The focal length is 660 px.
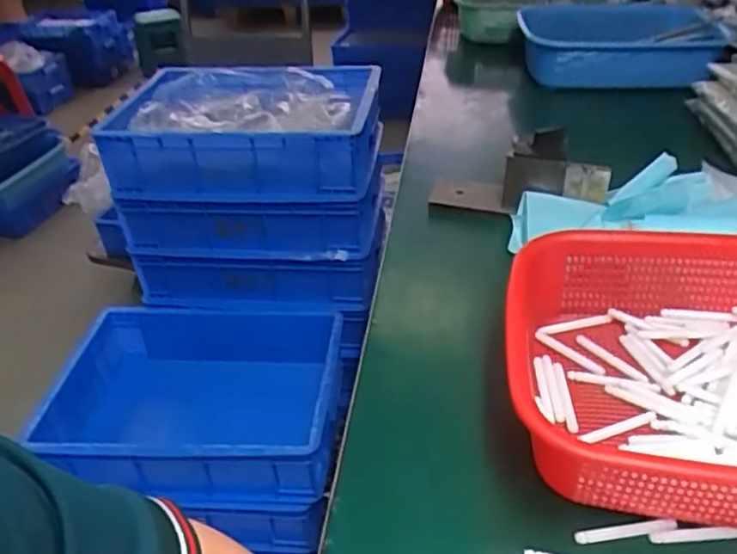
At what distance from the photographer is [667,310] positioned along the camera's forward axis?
49.0cm

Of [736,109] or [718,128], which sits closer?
[736,109]

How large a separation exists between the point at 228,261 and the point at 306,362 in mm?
214

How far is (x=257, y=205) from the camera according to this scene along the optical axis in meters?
1.002

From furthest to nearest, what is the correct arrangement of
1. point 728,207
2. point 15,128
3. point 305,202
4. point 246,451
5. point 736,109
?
point 15,128 > point 305,202 > point 246,451 > point 736,109 > point 728,207

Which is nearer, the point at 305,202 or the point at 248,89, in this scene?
the point at 305,202

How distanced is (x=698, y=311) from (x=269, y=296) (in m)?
0.724

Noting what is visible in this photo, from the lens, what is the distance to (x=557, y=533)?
0.371m

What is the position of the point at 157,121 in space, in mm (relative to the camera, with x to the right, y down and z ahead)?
(-346, -254, 1082)

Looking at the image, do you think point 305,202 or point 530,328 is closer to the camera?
point 530,328

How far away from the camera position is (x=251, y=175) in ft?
3.209

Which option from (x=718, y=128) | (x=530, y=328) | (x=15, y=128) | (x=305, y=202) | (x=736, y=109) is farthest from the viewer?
(x=15, y=128)

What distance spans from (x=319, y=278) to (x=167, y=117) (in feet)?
1.190

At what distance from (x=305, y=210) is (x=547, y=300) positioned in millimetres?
566

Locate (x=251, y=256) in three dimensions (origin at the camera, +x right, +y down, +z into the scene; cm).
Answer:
(-18.7, -3.2, 105.3)

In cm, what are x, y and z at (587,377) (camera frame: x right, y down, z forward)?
(14.9, 6.8, 44.9)

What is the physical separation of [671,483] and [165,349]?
0.947 meters

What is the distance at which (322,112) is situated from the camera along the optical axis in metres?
1.039

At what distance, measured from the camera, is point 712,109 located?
76.4 cm

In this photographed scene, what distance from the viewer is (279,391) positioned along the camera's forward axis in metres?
1.142

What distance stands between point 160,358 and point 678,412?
3.030 feet

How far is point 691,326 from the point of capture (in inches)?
18.83

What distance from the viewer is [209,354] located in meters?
1.143
